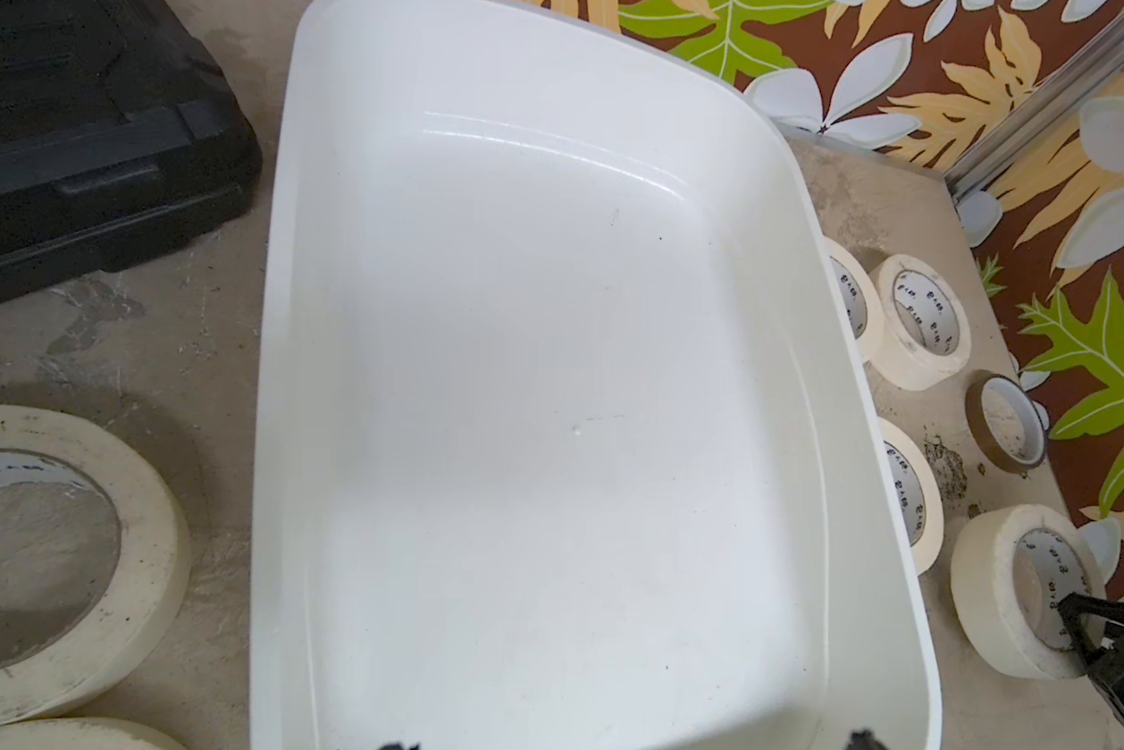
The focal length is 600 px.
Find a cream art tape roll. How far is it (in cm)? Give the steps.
Position in the image: (1023, 561)
Edges: (953, 591), (1102, 591)
Size in pixels = 1102 − 953 = 149 px
Actual size ≈ 11.3 cm
Distance = focal length × actual size ÷ size in pixels = 600 × 11.3 ÷ 149 = 45.5 cm
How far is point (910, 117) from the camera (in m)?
0.677
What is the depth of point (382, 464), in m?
0.329
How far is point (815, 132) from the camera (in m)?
0.675
